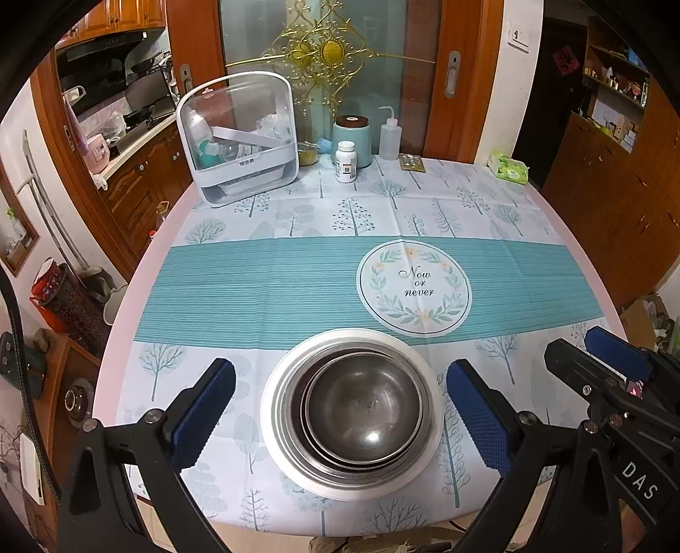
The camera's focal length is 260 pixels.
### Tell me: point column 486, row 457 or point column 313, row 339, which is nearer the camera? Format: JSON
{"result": "point column 486, row 457"}

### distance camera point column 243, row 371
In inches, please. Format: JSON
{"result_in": 13.2}

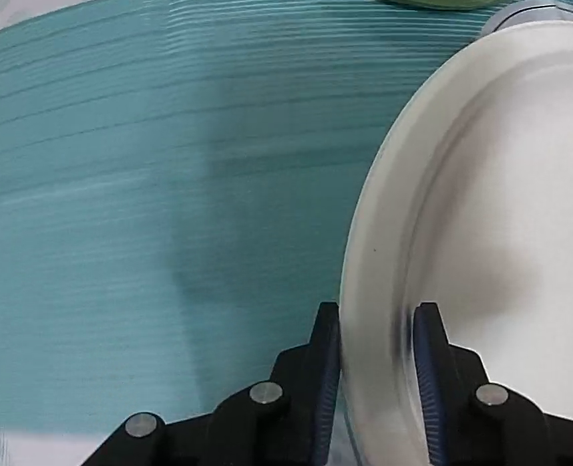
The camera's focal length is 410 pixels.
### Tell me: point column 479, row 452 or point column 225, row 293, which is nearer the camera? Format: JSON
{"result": "point column 479, row 452"}

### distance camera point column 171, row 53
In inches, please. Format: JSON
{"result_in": 7.4}

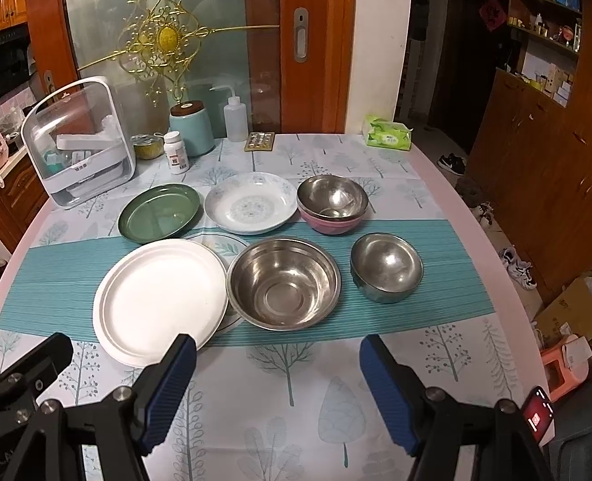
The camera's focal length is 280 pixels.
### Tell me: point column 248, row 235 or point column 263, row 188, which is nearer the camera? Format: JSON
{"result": "point column 248, row 235"}

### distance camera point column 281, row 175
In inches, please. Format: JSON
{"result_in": 24.1}

